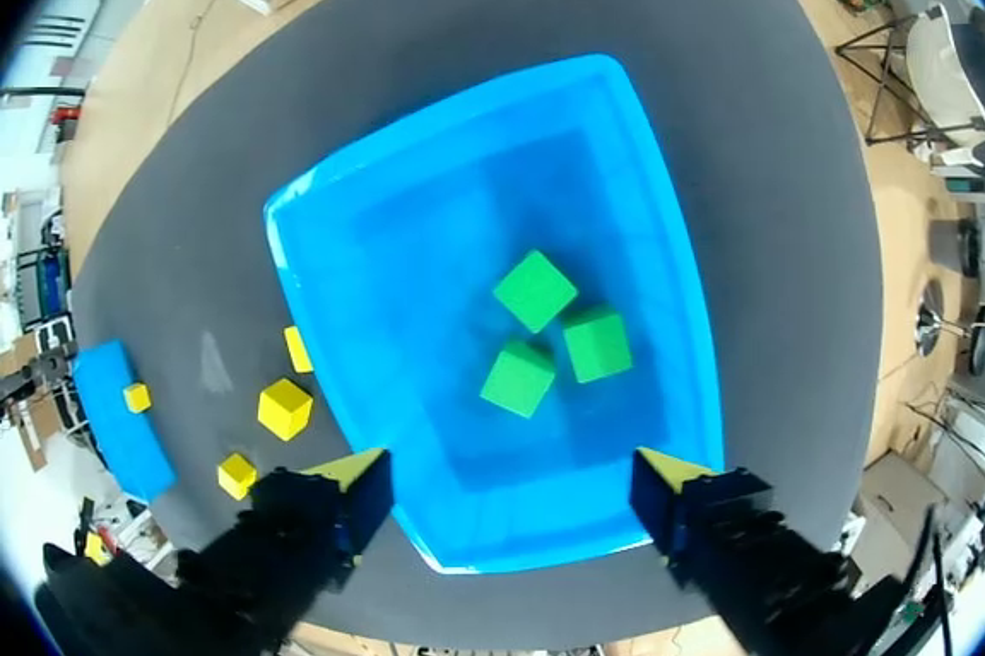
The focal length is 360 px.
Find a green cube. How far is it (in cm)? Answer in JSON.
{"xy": [534, 291], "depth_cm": 16.9}
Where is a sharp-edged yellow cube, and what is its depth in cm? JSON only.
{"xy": [291, 339], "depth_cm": 19.3}
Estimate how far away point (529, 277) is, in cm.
16.7
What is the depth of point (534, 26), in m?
0.166
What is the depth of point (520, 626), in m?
0.292
